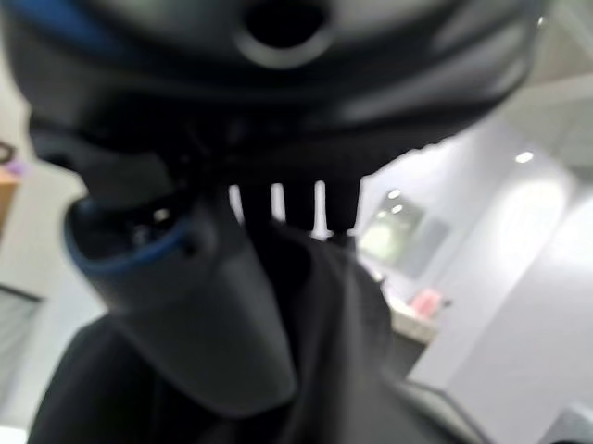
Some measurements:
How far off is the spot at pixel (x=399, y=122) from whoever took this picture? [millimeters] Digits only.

55

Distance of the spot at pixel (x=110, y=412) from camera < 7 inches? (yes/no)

yes

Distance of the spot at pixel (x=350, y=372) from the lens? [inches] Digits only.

3.3

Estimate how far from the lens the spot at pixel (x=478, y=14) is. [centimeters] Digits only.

4.3

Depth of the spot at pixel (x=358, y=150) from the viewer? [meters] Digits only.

0.062

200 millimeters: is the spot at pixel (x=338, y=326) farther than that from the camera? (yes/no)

no

